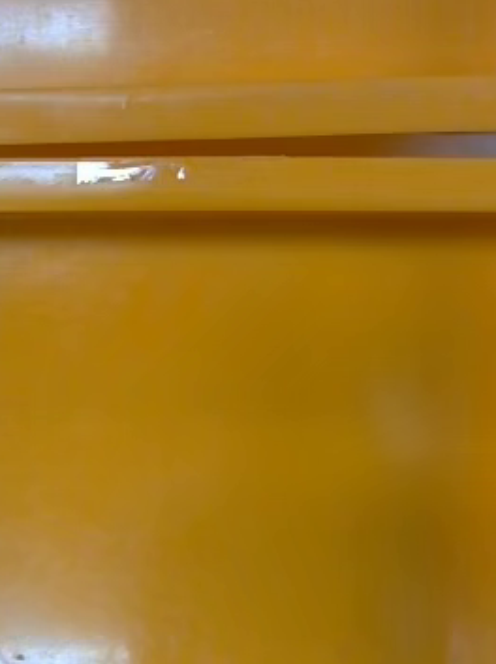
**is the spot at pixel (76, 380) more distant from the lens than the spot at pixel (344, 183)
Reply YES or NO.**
YES

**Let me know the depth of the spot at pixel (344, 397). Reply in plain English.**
Roughly 0.300m from the viewpoint.

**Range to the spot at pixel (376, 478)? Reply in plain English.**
That's 0.309m.

